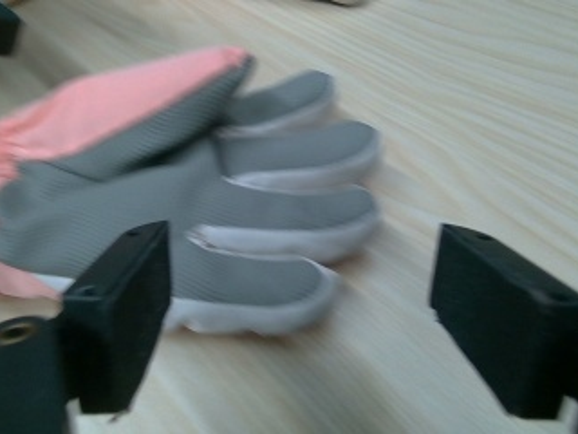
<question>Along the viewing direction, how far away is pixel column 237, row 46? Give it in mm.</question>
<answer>242 mm, roughly.</answer>
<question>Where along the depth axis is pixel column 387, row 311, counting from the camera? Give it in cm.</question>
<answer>That's 15.0 cm.</answer>
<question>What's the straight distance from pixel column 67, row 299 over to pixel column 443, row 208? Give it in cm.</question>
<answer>It's about 15.2 cm.</answer>
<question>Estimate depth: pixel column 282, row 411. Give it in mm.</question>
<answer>About 132 mm.</answer>
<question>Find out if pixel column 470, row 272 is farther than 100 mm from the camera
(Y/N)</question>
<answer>N</answer>
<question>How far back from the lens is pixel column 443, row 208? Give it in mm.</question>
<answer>174 mm, roughly.</answer>
